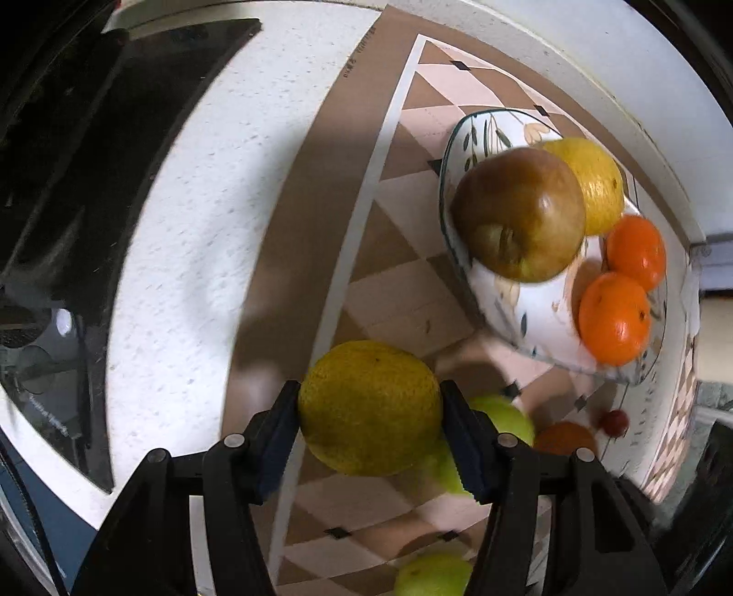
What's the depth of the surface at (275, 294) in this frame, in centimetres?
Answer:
14.1 cm
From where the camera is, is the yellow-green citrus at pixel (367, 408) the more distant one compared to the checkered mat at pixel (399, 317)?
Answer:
no
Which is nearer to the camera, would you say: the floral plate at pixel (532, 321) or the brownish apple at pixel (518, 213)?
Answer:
the brownish apple
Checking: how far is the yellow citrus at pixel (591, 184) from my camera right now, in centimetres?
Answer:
10.3 cm
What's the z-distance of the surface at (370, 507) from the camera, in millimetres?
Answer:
149 mm
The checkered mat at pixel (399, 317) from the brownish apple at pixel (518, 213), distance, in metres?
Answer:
0.082 m
